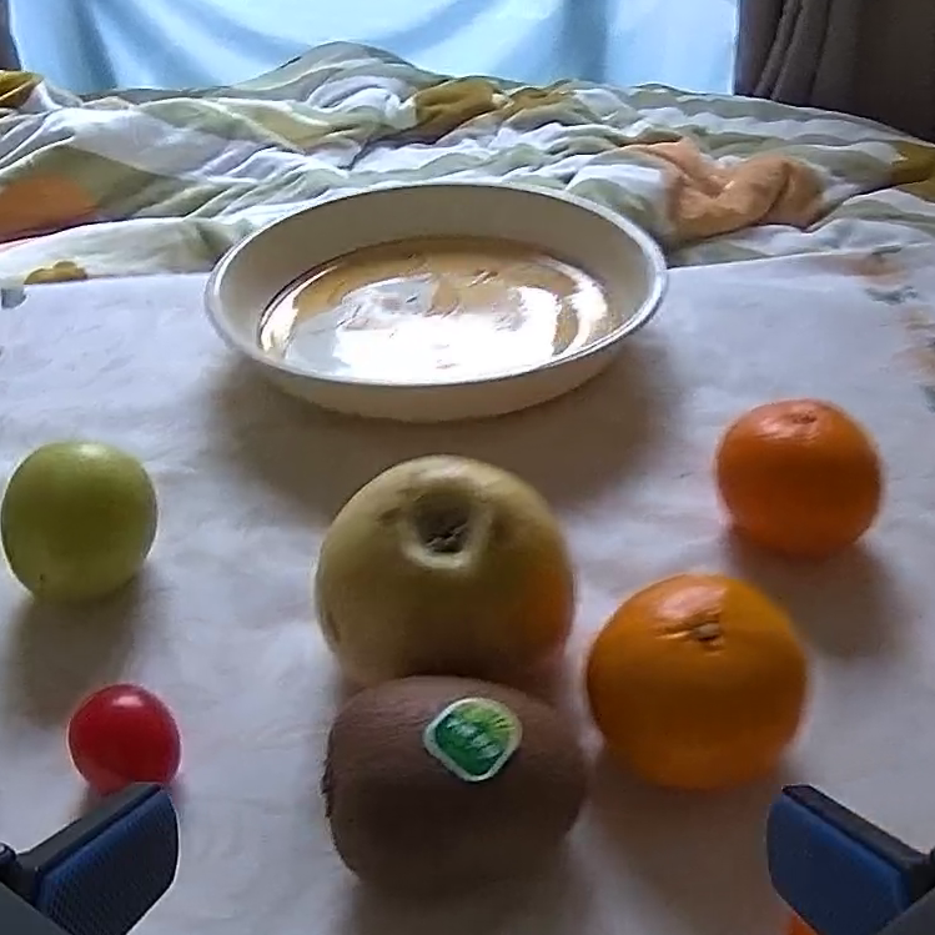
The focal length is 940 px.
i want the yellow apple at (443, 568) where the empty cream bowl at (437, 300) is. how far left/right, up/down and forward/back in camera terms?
Left by 0.007 meters, up by 0.121 meters, forward by 0.183 meters.
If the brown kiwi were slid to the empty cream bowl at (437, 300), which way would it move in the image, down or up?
Up.
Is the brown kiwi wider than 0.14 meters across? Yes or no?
No.
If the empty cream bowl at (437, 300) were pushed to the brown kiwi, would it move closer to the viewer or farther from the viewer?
Closer.
